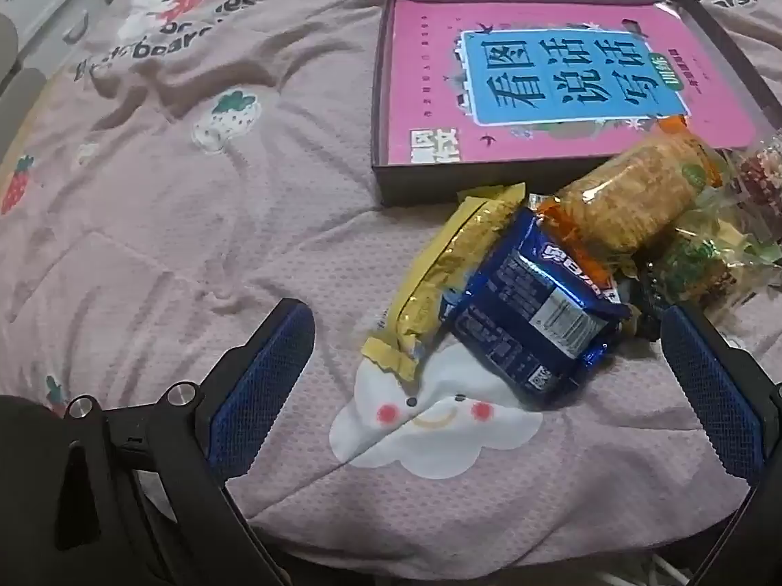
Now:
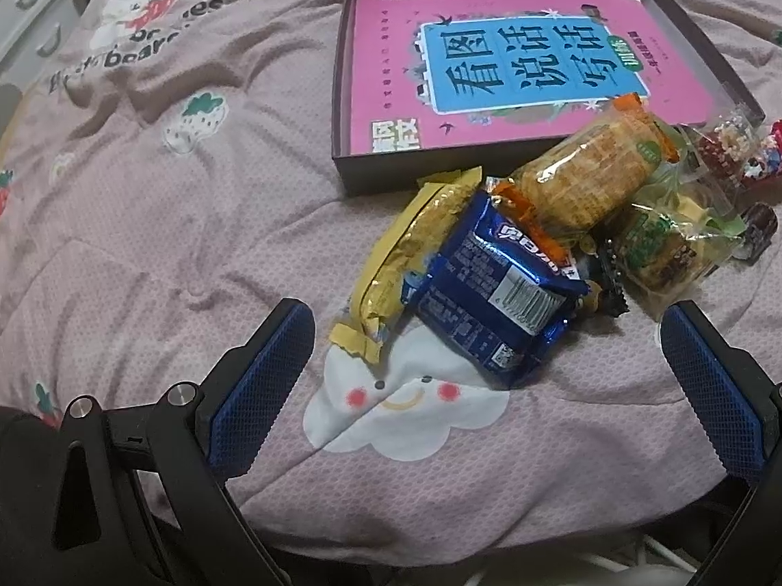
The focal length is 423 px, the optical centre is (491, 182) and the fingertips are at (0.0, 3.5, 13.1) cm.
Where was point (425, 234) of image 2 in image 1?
[467, 250]
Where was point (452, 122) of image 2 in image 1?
[493, 135]
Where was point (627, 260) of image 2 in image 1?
[667, 285]
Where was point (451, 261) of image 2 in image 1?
[492, 280]
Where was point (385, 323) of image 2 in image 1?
[421, 340]
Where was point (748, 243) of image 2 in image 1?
out of view
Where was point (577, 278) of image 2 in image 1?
[618, 302]
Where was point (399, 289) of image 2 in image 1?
[438, 306]
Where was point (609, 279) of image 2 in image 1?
[648, 303]
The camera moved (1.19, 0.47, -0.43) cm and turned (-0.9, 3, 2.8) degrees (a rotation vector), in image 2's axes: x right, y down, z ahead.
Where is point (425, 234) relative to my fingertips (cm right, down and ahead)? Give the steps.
Same point in image 1: (467, 250)
Lens distortion: small
Without the rotation = (467, 250) rotated by (0.9, -3, -2.8) degrees = (448, 245)
Shift in x = 448 - 425 = 23 px
Pixels from centre = 448 - 491 = -43 px
Depth = (focal length * move right - pixels from centre * move ahead) / shift = (423 * 1.19 - (-43) * (-0.43)) / 23 = (503.37 - 18.49) / 23 = 484.88 / 23 = 21.1 cm
Right of the camera = (x - centre x) * depth / focal length = (425 - 491) * 21.1 / 423 = -3.3 cm
Down from the camera = (y - centre y) * depth / focal length = (234 - 182) * 21.1 / 423 = 2.6 cm
From the fingertips = (right, down, depth) - fingertips = (-3.3, 2.6, 21.1) - (0.0, 3.5, 13.1) = (-3.3, -0.9, 8.0) cm
Would the fingertips close on that exact spot? no
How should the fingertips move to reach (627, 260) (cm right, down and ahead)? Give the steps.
Same point in image 1: (667, 285)
Lens distortion: too large to triangulate
Estimated depth ≈ 21.3 cm
Right of the camera ≈ 7.2 cm
Down from the camera ≈ 4.1 cm
From the fingertips = (right, down, depth) - fingertips = (7.2, 4.1, 21.3) - (0.0, 3.5, 13.1) = (7.2, 0.6, 8.2) cm
Would the fingertips close on that exact spot? no
